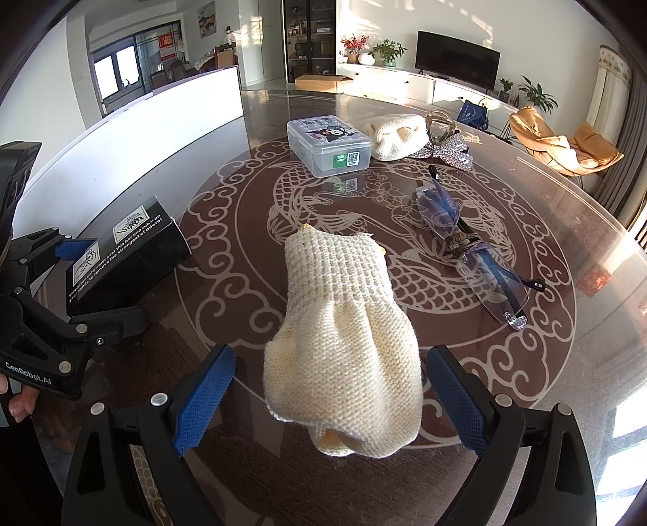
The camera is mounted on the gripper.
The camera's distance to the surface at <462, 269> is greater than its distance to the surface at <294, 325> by 6.0 centimeters.
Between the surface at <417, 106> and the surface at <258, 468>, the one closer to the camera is the surface at <258, 468>.
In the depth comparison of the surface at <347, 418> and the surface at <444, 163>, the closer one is the surface at <347, 418>.
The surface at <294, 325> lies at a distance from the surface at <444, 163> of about 26.1 centimeters.
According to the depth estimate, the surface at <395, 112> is 36.7 centimeters from the camera.
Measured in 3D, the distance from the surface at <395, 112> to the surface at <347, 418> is 46.8 centimeters.
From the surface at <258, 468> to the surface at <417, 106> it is 305.2 centimeters.
